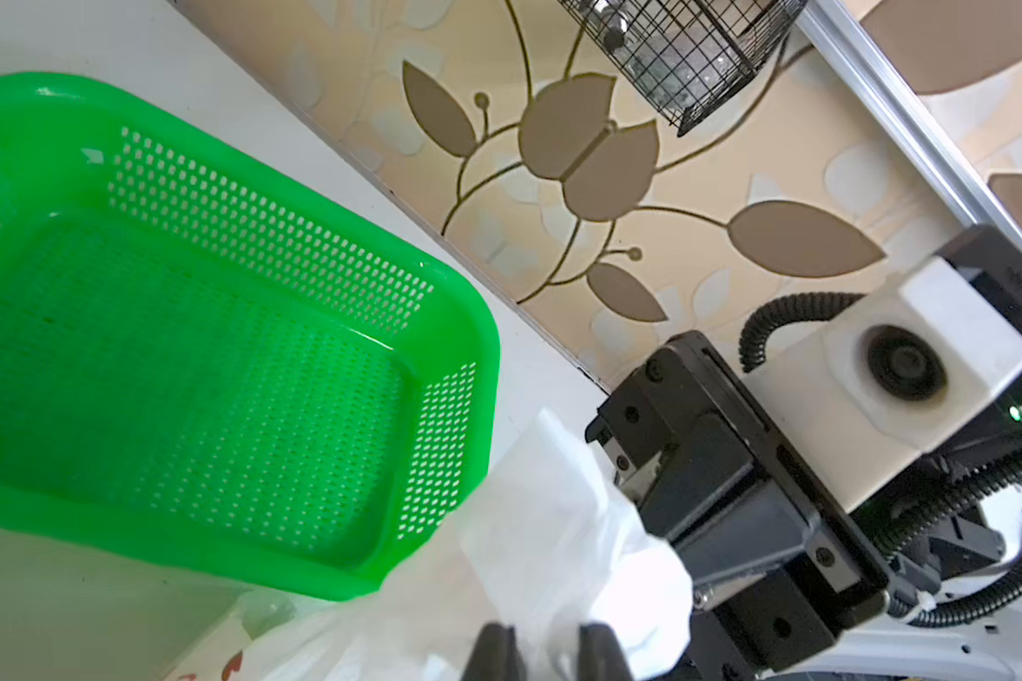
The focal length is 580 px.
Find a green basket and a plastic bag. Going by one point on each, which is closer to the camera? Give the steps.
Green basket: at (80, 334), depth ≈ 39.7 cm
Plastic bag: at (531, 545), depth ≈ 10.4 cm
Depths: 10.4 < 39.7
Answer: plastic bag
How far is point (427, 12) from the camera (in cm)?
57.7
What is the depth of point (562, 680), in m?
0.09
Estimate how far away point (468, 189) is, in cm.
68.5
